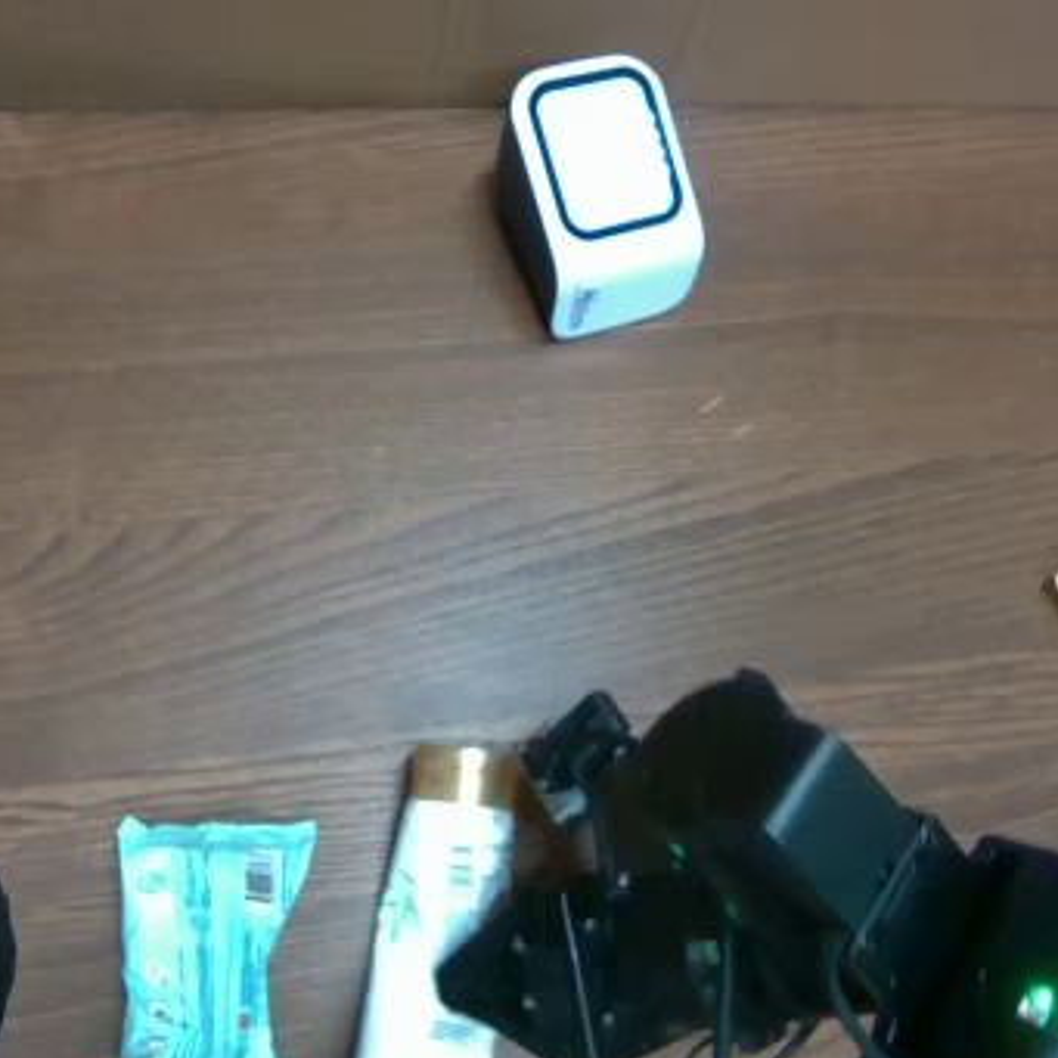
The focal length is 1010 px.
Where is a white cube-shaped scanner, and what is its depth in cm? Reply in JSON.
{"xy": [597, 203], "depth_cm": 52.9}
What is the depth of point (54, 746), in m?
0.468
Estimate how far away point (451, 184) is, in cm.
60.1
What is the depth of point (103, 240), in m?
0.551
